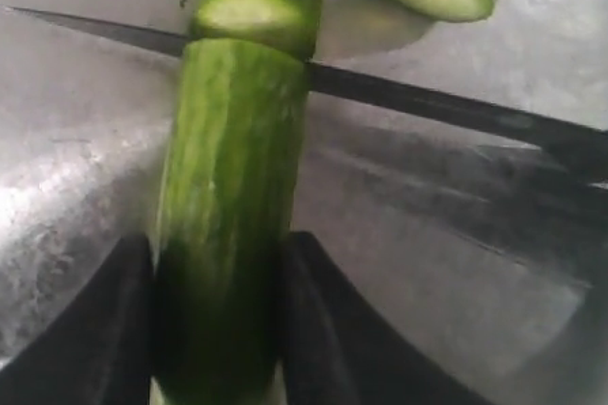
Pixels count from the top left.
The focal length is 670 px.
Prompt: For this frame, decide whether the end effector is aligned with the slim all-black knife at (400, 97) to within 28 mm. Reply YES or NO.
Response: NO

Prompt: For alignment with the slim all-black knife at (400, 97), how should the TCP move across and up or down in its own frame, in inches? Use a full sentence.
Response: The alignment correction needed for the slim all-black knife at (400, 97) in the end effector's frame is 1.7 in right and 0.8 in up.

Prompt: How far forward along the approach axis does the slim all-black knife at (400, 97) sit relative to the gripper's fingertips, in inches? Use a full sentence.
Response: The slim all-black knife at (400, 97) lies ahead of the gripper tips, along the gripper axis, by 1.7 in.

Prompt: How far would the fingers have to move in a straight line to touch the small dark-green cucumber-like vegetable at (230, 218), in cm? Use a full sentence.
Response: Measured from the fingertips, the small dark-green cucumber-like vegetable at (230, 218) is 2.0 cm away.

